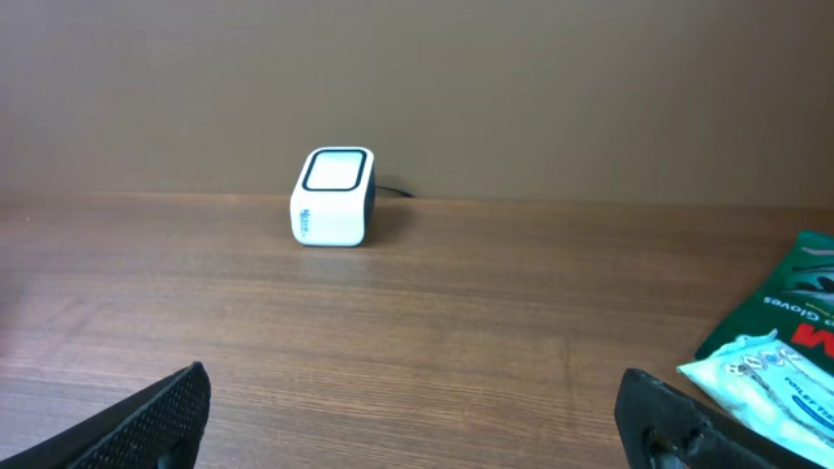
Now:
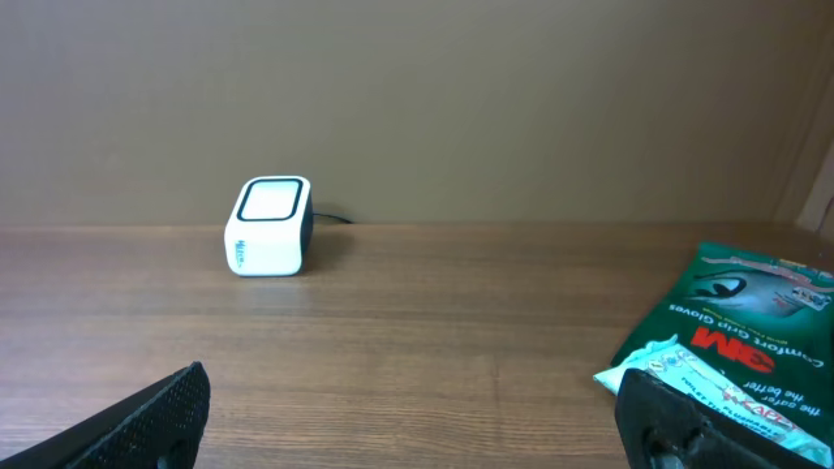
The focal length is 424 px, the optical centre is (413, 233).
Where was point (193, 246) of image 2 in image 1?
[258, 215]
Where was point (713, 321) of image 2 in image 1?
[818, 318]
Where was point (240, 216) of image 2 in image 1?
[305, 186]
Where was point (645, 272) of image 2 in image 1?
[732, 261]
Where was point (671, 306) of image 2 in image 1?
[766, 299]
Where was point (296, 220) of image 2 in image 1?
[360, 192]
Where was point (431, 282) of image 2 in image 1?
[496, 259]
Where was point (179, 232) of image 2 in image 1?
[245, 200]
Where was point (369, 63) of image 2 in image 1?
[438, 30]
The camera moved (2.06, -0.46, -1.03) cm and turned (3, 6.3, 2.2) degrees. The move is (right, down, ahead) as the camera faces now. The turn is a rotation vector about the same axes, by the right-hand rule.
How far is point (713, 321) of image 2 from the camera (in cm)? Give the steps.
Same point in image 1: (818, 318)
Lens distortion: small
With the camera's turn undone = (818, 318) rotated by (-3, -6.3, -2.2) degrees = (744, 319)
Parallax in x = 744 - 713 = 31 px
Pixels from centre = 744 - 413 = 331 px
Depth = (focal length * move right - pixels from centre * move ahead) / parallax = (424 * 2.06 - 331 * (-1.03)) / 31 = (873.44 - (-340.93)) / 31 = 1214.37 / 31 = 39.2 cm
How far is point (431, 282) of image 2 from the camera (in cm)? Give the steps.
Same point in image 1: (496, 259)
Lens distortion: small
With the camera's turn undone = (496, 259) rotated by (-3, -6.3, -2.2) degrees = (450, 279)
Parallax in x = 450 - 431 = 19 px
Pixels from centre = 450 - 413 = 37 px
Depth = (focal length * move right - pixels from centre * move ahead) / parallax = (424 * 2.06 - 37 * (-1.03)) / 19 = (873.44 - (-38.11)) / 19 = 911.55 / 19 = 48.0 cm
